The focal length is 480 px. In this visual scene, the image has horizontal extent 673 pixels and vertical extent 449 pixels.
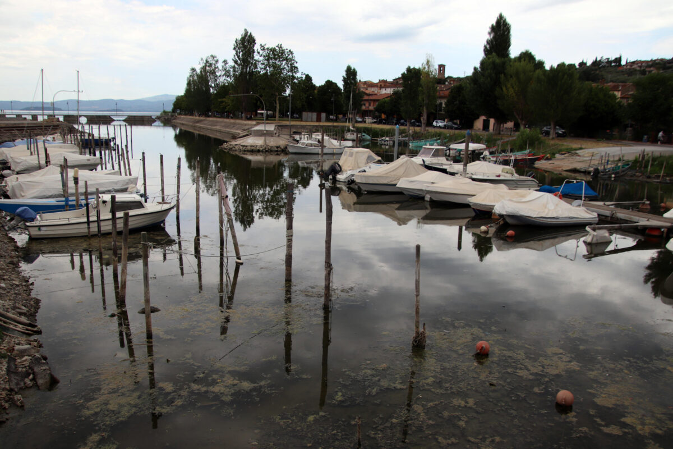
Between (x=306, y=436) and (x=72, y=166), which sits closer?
(x=306, y=436)

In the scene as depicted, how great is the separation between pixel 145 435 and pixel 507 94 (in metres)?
64.8

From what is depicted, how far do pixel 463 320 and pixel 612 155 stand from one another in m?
43.4

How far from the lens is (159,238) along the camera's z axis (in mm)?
20344

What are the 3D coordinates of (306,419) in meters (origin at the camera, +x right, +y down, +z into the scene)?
(-0.55, 3.54, 8.69)

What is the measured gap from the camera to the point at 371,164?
38.4 m

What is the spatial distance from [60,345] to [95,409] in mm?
3068

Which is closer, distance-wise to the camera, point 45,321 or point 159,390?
point 159,390

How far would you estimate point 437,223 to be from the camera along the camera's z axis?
25.2 m

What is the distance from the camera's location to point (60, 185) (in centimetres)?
2405

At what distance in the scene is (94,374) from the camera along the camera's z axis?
32.5 ft

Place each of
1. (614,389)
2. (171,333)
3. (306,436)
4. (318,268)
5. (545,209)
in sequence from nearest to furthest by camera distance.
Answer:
(306,436)
(614,389)
(171,333)
(318,268)
(545,209)

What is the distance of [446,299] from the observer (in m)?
14.5

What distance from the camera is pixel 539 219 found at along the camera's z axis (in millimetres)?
22922

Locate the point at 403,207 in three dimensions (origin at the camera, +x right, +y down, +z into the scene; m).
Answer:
(4.12, -1.02, 29.36)

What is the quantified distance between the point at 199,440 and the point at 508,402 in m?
5.81

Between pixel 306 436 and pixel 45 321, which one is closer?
pixel 306 436

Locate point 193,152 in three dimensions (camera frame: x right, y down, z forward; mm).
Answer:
(-18884, -9535, 63219)

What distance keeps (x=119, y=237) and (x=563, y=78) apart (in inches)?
2113

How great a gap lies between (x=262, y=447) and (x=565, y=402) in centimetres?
578

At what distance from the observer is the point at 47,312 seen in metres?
12.9

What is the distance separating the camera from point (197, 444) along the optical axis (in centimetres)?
797

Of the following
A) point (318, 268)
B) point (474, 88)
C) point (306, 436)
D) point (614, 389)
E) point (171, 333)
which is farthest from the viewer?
point (474, 88)
